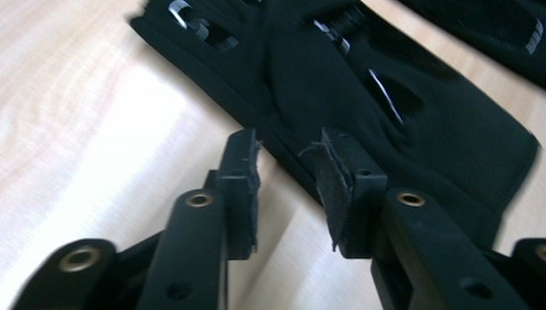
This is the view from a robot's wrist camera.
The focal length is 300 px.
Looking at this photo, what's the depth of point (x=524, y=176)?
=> about 0.151 m
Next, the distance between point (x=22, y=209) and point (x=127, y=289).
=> about 0.079 m
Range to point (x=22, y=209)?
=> about 0.107 m
